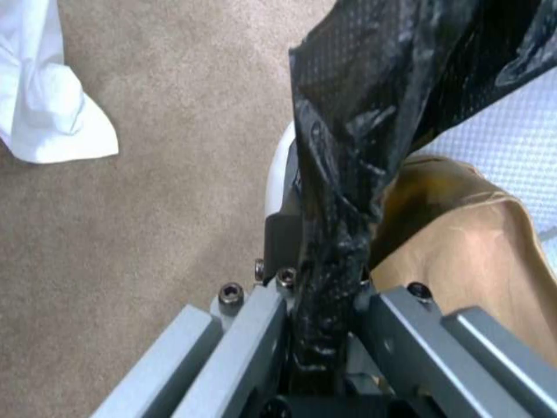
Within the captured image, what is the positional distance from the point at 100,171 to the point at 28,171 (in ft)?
0.270

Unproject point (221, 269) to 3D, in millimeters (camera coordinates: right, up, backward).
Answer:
(-91, -76, -468)

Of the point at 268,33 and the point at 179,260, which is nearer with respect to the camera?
the point at 179,260

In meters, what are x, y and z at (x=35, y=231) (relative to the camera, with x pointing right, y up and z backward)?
(-0.311, -0.023, -0.366)

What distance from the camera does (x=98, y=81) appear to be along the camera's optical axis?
0.461m

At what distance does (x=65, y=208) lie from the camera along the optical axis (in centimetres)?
38.8

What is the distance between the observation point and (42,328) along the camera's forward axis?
0.342 meters

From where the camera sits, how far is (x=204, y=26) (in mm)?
603

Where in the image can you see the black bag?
[360,116]

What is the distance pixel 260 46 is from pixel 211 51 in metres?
0.130

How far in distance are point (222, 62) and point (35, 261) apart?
0.415m

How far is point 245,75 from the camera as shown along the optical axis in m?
0.617

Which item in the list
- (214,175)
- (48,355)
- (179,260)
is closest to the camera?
(48,355)

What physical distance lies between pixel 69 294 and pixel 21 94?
0.192m

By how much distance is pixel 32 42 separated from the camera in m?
0.350

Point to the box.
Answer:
(476, 250)

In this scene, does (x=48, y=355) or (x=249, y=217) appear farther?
(x=249, y=217)

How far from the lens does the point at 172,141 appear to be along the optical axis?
491mm

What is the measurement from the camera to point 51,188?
0.388m
